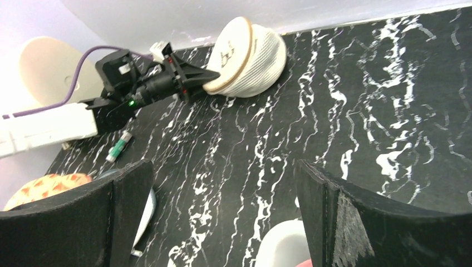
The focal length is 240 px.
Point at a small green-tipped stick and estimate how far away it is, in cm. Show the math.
Position in the image: (118, 147)
Edge pixels: (108, 161), (129, 132)
Size in pixels = sqrt((129 - 108)^2 + (161 - 132)^2) = 36 px
Real size: about 8.5 cm
Distance from the camera = focal length * real size / size in pixels = 240 * 8.5 / 36 = 56.7 cm
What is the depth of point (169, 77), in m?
0.512
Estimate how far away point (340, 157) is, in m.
0.359
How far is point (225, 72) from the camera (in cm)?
48.7
